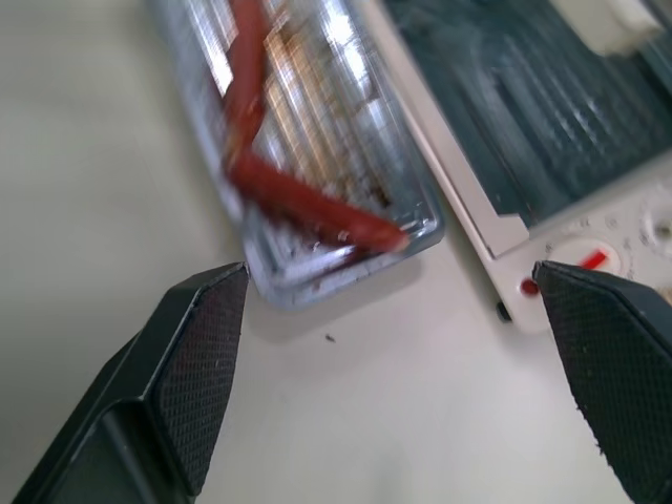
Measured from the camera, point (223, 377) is 8.2 centimeters away.
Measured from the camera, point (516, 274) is 27.1 centimeters away.
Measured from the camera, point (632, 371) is 6.7 centimeters away.
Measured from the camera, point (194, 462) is 6.7 centimeters away.
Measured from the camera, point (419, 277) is 29.9 centimeters away.
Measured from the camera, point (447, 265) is 31.6 centimeters away.
